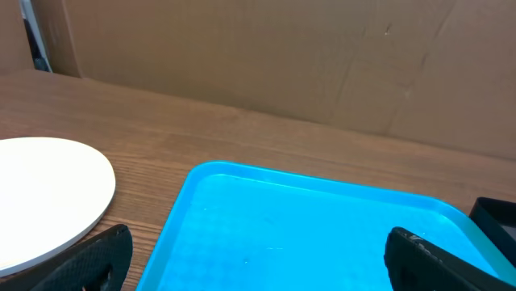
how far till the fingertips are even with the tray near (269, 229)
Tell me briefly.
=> 165 mm from the fingertips.
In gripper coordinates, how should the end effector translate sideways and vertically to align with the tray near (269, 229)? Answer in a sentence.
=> Move the gripper 12 mm to the right and 154 mm down.
